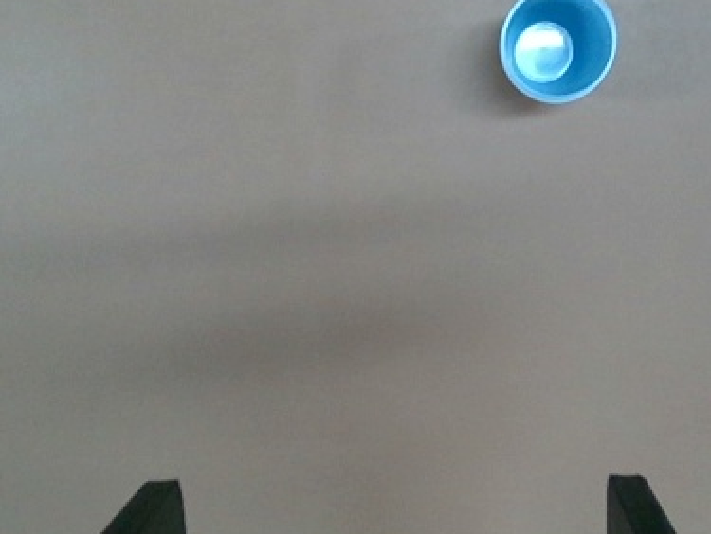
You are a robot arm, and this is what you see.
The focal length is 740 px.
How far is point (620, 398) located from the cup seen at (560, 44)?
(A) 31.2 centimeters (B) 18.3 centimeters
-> (A)
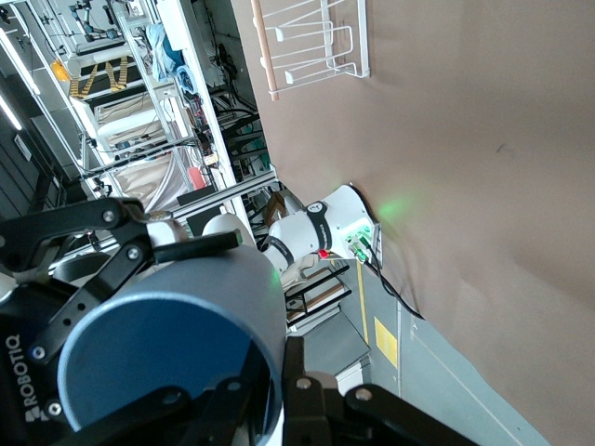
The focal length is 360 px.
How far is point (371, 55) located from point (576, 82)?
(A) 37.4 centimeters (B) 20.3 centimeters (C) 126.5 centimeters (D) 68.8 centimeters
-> (A)
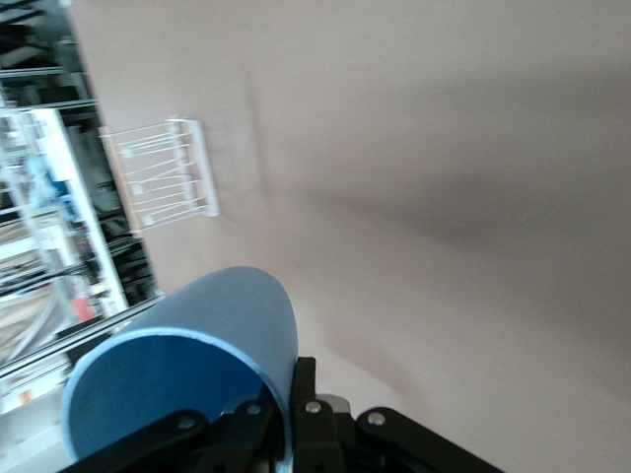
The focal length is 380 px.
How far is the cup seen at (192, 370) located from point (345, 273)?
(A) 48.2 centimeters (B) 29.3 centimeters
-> (A)
